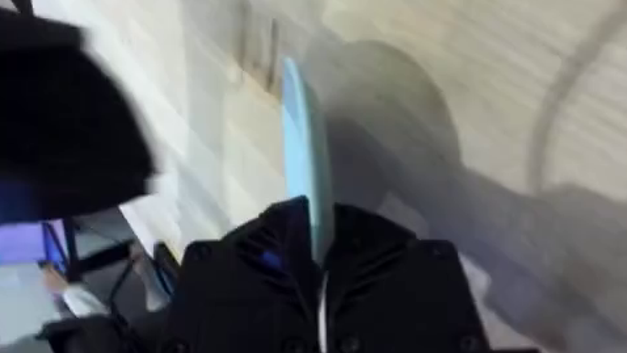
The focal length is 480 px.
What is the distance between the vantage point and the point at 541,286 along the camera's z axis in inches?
7.25

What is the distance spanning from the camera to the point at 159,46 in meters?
0.40

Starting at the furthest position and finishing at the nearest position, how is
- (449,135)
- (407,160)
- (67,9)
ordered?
1. (67,9)
2. (407,160)
3. (449,135)

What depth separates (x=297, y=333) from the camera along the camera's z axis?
0.446ft

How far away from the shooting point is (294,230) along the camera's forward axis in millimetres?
173

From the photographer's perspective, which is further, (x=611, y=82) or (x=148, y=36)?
(x=148, y=36)

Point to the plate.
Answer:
(301, 142)

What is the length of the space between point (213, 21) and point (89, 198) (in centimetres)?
19.0

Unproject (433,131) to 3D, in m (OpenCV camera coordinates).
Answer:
(0.051, -0.019, 0.203)

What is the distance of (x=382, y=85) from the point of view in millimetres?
217

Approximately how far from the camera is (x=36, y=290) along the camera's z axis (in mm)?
2845

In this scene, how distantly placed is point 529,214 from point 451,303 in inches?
2.27

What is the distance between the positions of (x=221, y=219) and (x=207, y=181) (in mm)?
34

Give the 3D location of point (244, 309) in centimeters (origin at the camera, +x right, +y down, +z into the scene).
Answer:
(-2.1, 4.0, 14.5)

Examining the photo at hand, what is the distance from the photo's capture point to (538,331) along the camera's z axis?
191mm

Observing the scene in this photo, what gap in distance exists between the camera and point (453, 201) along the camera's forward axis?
0.20m

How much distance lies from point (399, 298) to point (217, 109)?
0.799ft

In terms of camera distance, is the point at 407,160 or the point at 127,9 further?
the point at 127,9
